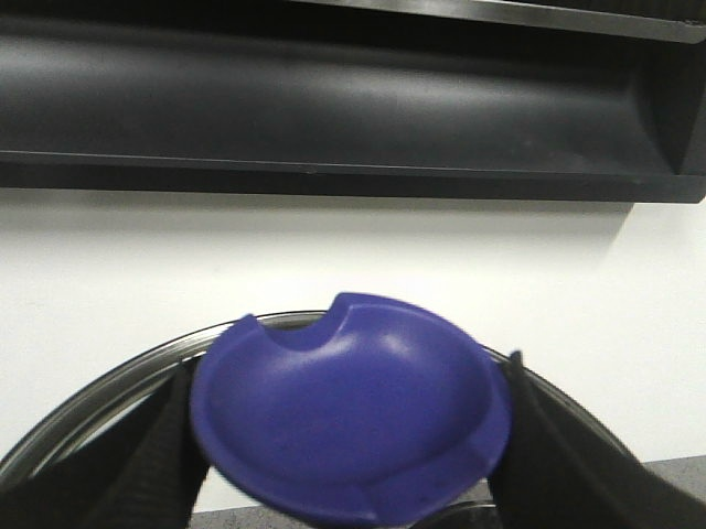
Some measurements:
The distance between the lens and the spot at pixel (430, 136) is 38.9 centimeters.
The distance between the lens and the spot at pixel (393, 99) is 38.5 centimeters.
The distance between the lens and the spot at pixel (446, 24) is 38.2 centimeters.
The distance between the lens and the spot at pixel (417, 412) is 11.2 centimeters.
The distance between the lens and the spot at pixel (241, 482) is 9.1 centimeters.
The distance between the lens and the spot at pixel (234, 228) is 42.3 centimeters.
